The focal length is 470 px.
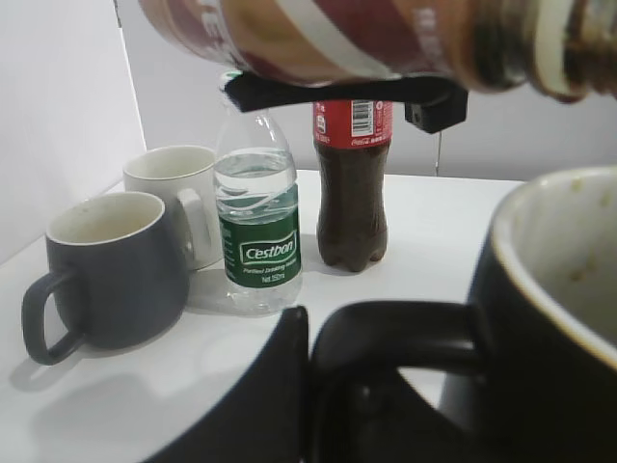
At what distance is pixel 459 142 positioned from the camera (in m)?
0.594

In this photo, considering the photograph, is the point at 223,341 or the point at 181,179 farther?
the point at 181,179

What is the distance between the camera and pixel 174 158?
0.445 meters

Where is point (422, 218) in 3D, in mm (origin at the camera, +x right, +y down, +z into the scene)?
(117, 5, 490)

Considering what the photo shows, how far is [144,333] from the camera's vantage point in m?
0.334

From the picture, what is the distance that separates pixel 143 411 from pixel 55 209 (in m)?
0.307

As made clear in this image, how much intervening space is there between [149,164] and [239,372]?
0.215 metres

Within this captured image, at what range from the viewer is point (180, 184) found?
388 mm

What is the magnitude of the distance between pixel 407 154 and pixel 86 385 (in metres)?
0.453

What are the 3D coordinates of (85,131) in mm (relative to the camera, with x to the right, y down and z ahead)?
(-258, -95, 551)

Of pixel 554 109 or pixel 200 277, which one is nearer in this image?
pixel 200 277

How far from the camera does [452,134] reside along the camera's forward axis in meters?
0.591

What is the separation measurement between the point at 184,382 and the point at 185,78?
1.425ft

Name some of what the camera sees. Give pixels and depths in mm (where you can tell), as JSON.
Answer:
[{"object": "dark grey mug", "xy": [107, 271], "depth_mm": 305}, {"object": "cola bottle", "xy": [352, 184], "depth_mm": 380}, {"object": "water bottle", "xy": [255, 222]}, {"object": "cup", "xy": [559, 319]}, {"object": "white mug", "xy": [178, 198], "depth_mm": 381}]

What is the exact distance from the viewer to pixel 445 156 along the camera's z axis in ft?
1.989

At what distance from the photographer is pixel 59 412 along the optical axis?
11.30 inches

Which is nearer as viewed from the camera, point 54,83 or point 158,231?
point 158,231

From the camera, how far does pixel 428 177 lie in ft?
1.913
